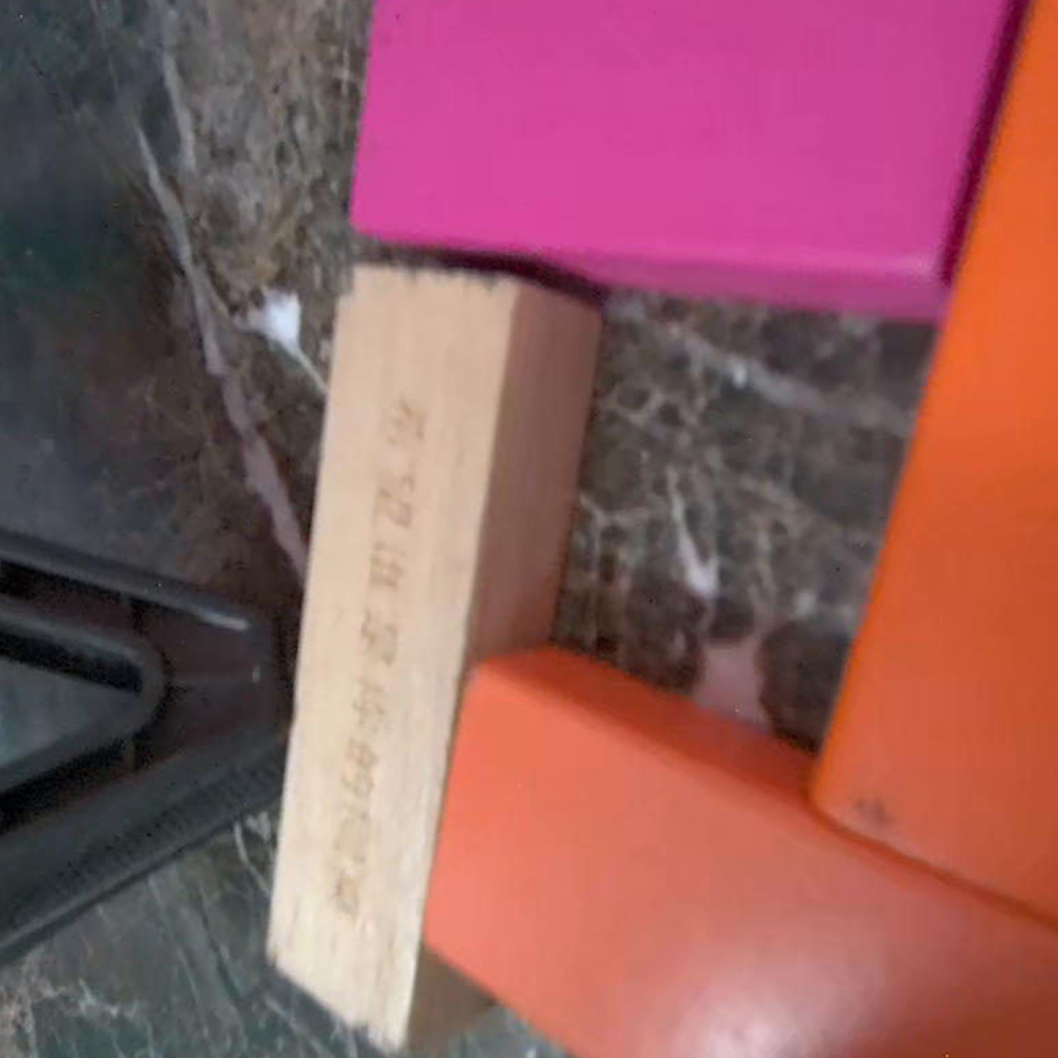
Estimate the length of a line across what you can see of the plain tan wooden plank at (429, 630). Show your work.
Actual size ~ 7.4 cm
Edges: (378, 1042), (474, 275)
Apparent size = sqrt((474 - 378)**2 + (1042 - 275)**2) = 773 px
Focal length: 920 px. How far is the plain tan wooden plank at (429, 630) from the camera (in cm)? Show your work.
Depth = focal length * actual size / apparent size = 920 * 7.4 / 773 = 8.8 cm
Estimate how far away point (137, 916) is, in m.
0.157
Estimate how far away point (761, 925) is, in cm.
7.0
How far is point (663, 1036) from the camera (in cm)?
7.7
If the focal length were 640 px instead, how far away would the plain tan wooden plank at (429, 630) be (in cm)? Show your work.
Depth = focal length * actual size / apparent size = 640 * 7.4 / 773 = 6.1 cm
